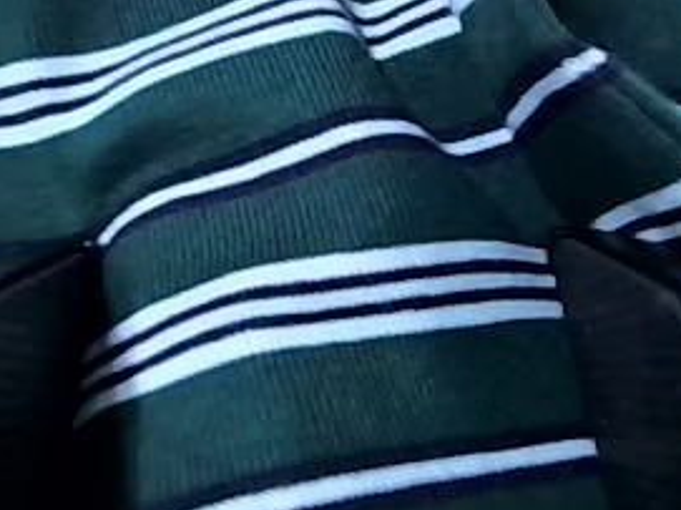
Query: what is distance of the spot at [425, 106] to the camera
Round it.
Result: 10 centimeters.
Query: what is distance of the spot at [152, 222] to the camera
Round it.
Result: 9 centimeters.
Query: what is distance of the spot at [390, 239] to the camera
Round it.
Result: 9 centimeters.
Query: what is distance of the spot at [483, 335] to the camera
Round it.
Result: 9 centimeters.
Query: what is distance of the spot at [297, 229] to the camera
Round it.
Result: 9 centimeters.
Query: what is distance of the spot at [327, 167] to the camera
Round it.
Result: 9 centimeters.
